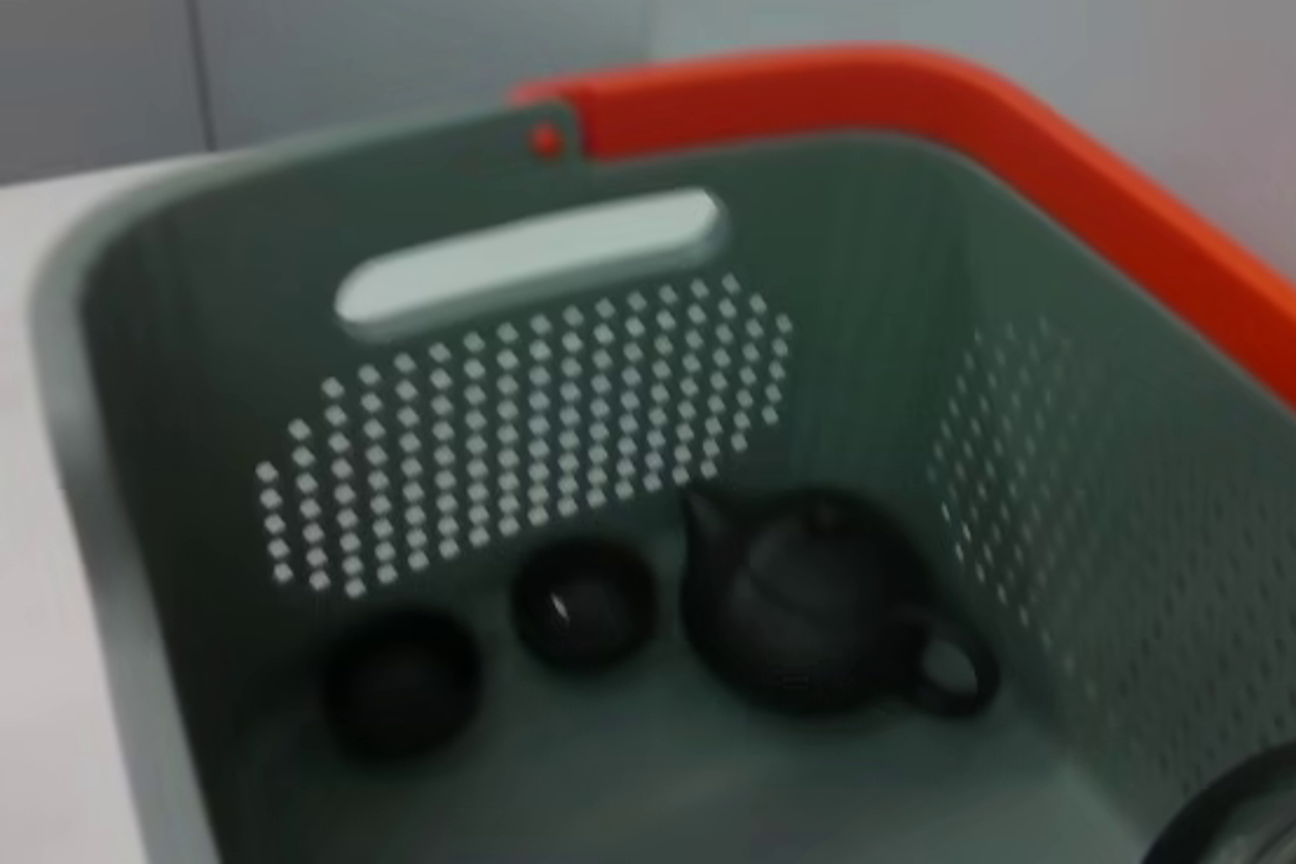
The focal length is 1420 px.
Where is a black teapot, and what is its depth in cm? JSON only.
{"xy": [809, 612], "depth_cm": 41.8}
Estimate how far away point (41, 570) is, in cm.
46.2
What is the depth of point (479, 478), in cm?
43.0
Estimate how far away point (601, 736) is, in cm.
44.2
